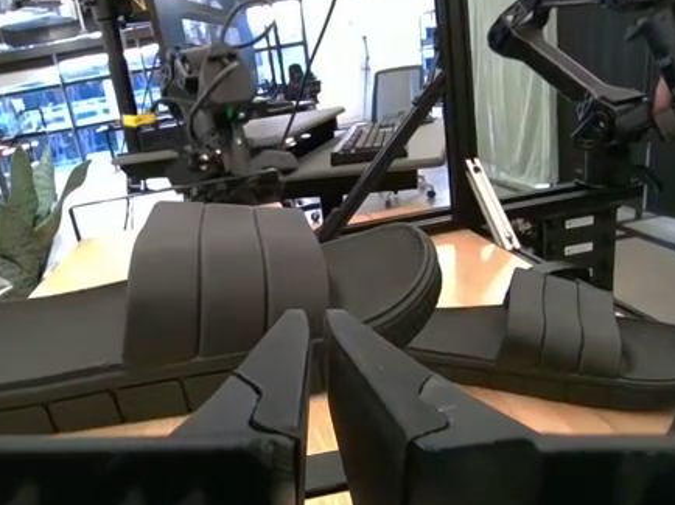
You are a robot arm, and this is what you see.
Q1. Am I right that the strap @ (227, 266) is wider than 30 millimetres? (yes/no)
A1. yes

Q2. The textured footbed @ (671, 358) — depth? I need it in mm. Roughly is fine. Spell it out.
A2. three hundred sixty millimetres

